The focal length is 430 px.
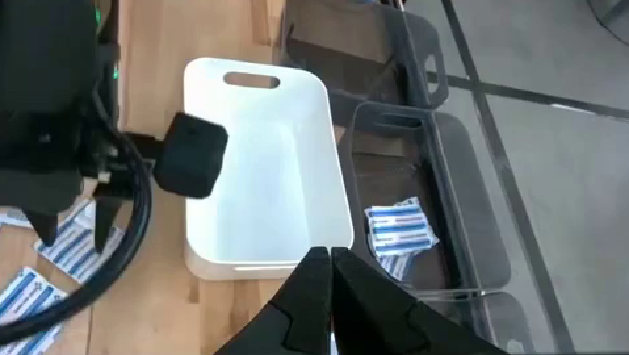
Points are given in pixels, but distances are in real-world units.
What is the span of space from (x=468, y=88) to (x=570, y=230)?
31.36 inches

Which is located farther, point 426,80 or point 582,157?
point 582,157

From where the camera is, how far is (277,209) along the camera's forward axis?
44.0 cm

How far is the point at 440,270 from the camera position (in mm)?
470

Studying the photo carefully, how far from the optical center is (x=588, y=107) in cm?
243.5

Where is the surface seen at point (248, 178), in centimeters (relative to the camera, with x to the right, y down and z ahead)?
(-6.9, 0.1, 44.6)

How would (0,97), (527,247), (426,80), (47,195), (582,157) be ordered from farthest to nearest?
(582,157) → (527,247) → (426,80) → (47,195) → (0,97)

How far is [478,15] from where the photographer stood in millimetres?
2482

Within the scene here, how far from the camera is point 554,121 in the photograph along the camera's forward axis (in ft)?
7.38

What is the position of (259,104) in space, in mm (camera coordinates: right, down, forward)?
(-59, -76, 453)

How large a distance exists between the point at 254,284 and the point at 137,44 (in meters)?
0.30

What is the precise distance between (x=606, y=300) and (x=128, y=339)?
2007mm

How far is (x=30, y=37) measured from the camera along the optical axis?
6.06 inches

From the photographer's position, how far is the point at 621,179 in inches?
87.15

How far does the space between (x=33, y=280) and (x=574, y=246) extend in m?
2.05

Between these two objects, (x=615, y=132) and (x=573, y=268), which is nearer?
(x=573, y=268)

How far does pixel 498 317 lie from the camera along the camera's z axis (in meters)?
0.40

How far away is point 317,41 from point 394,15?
0.10 metres

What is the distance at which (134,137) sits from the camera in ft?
0.92

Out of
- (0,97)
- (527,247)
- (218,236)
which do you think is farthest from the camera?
(527,247)

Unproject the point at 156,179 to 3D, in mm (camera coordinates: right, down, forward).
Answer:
(-98, 1, 260)

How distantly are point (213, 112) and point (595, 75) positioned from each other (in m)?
2.87

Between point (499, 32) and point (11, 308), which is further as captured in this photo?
point (499, 32)
